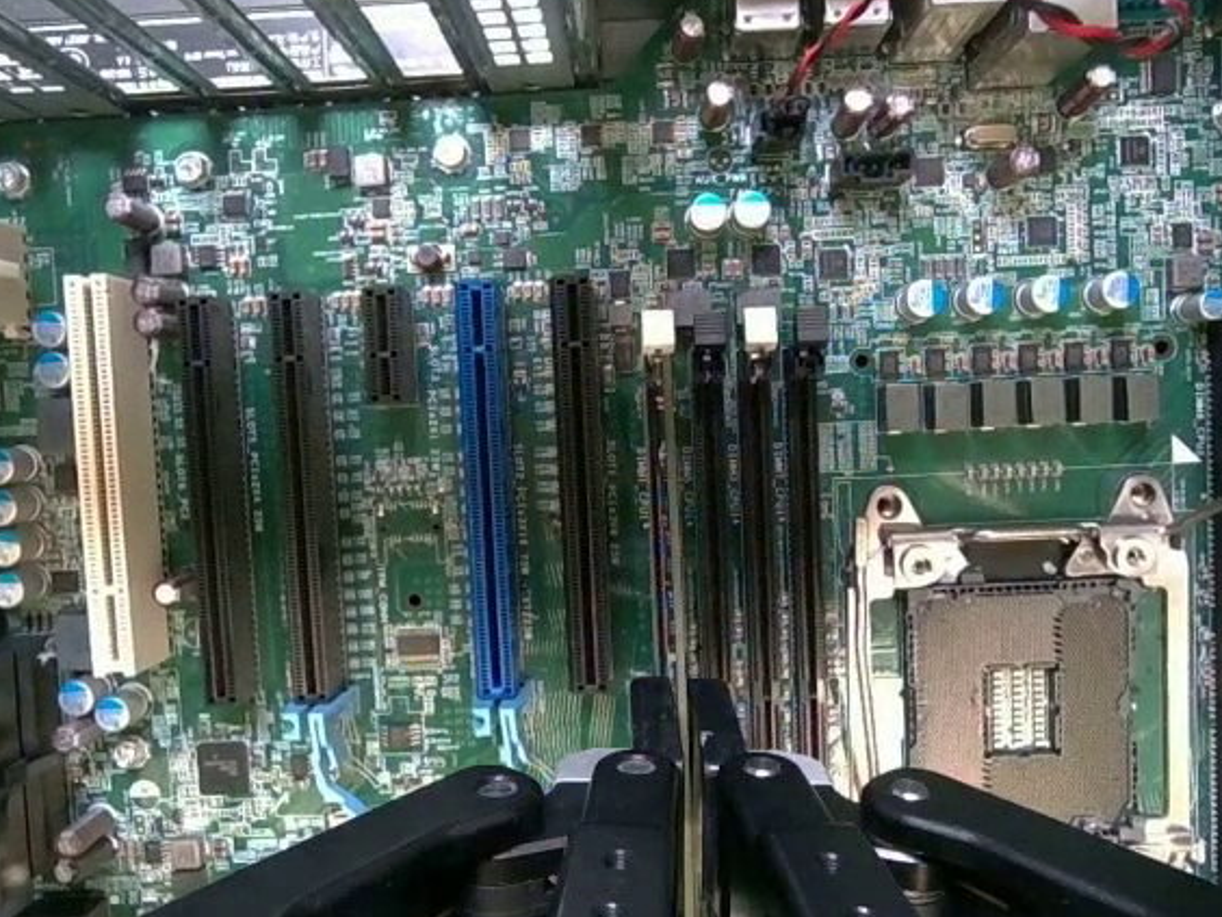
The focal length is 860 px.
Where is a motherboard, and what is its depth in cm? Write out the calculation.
Location: (438, 419)
Edge pixels: (9, 470), (1209, 425)
Size in the image = sqrt((1209 - 9)^2 + (470 - 425)^2) = 1201 px
Physical size ≈ 26.6 cm
Distance from the camera = focal length * physical size / size in the image = 860 * 26.6 / 1201 = 19.0 cm
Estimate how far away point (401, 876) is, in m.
0.09
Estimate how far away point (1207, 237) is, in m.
0.18
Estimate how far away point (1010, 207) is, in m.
0.19
